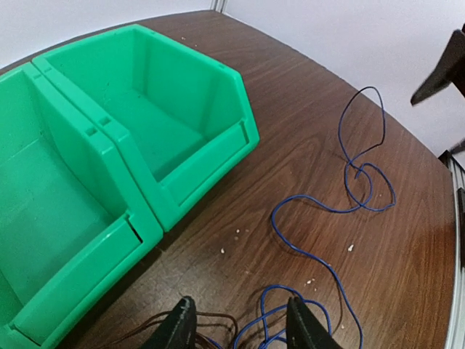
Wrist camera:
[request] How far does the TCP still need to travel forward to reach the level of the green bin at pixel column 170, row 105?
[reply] 18.8 centimetres
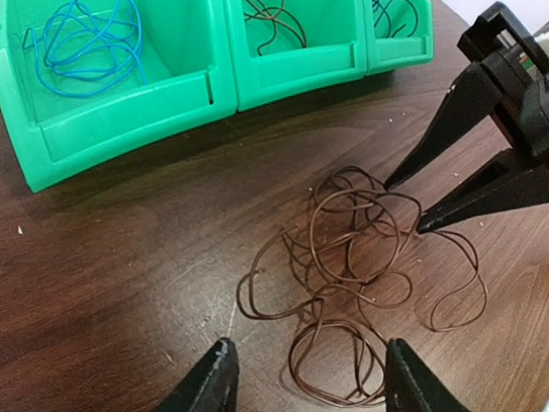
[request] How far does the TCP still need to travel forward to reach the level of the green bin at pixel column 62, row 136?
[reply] 5.9 centimetres
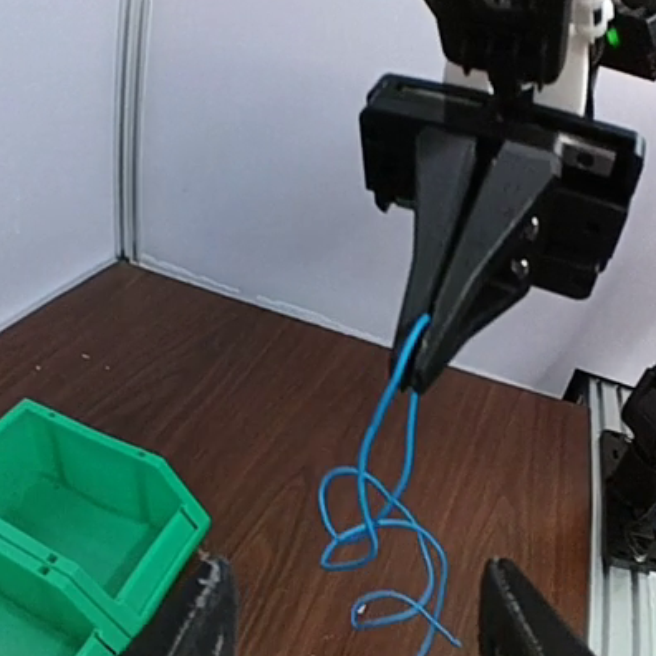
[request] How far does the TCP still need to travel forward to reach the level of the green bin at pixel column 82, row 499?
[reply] 24.3 centimetres
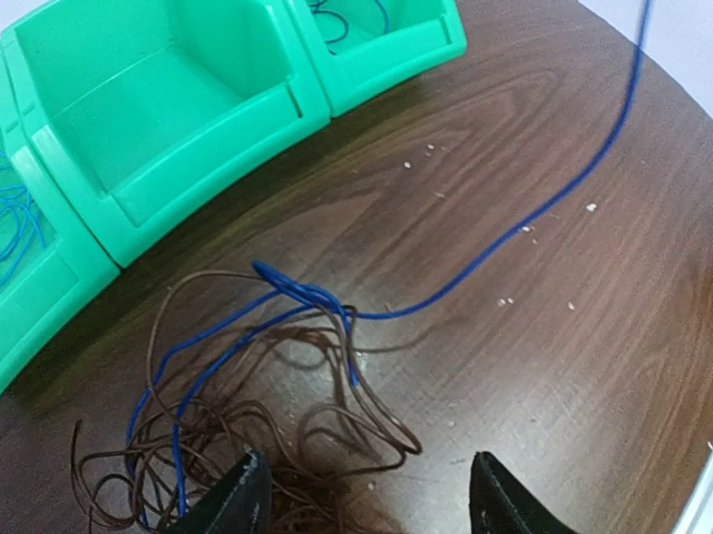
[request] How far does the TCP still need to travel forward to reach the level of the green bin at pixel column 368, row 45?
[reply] 14.6 centimetres
